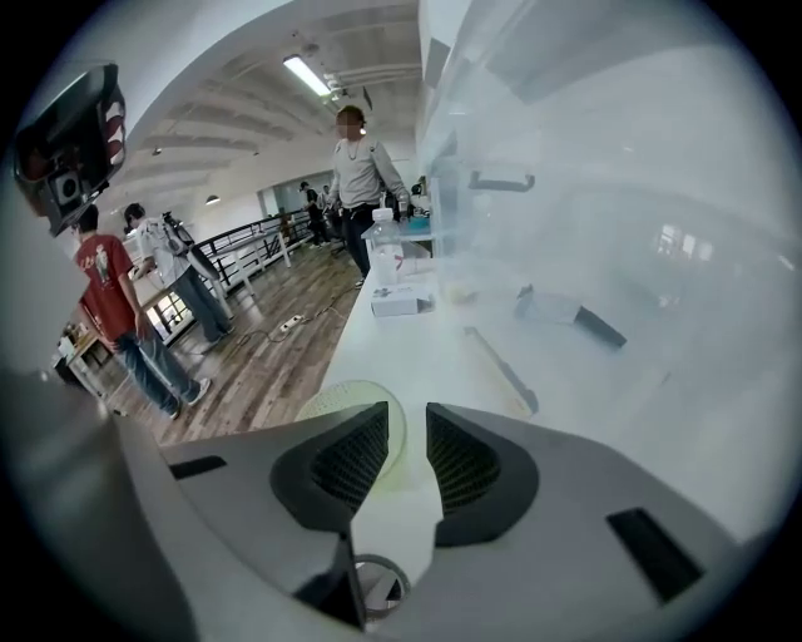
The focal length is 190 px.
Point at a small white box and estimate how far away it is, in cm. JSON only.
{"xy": [407, 297], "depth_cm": 34.3}
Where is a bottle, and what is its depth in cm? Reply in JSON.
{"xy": [385, 235], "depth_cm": 35.3}
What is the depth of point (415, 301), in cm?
34.5
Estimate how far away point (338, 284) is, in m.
2.360
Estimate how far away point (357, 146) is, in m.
1.027
